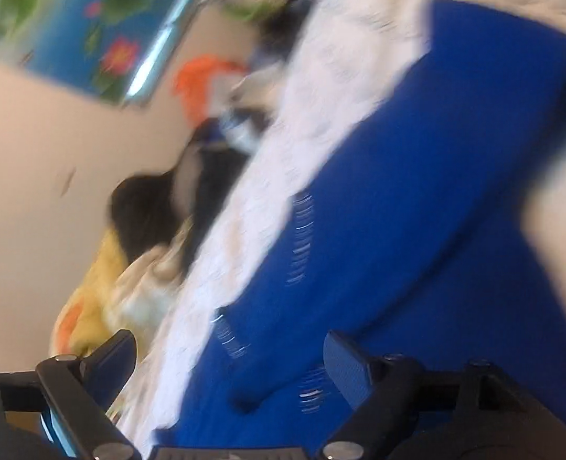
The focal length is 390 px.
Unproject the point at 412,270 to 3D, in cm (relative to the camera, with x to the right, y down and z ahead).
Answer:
(6.5, 2.0, 18.7)

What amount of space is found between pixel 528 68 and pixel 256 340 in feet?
0.969

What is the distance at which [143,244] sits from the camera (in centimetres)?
101.6

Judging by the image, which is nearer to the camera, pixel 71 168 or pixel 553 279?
pixel 553 279

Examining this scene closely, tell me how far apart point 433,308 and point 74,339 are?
1.048 meters

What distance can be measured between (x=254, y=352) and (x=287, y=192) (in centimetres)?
18.5

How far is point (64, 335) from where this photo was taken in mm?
975

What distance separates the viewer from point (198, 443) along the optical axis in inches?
14.06

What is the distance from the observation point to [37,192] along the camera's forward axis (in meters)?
1.992

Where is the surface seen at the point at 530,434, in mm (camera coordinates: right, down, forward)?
(48, 37, 55)

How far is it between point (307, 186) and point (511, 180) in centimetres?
24.4

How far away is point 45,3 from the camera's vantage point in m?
1.830

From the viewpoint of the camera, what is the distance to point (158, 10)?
2043mm

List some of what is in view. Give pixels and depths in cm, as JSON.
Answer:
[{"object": "sheet", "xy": [339, 114], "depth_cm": 37.7}, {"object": "yellow cloth", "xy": [97, 293], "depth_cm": 101.0}]

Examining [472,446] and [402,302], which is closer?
[472,446]

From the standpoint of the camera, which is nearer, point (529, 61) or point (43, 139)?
point (529, 61)

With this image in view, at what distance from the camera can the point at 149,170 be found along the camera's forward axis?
2151mm

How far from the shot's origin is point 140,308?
87.0 cm
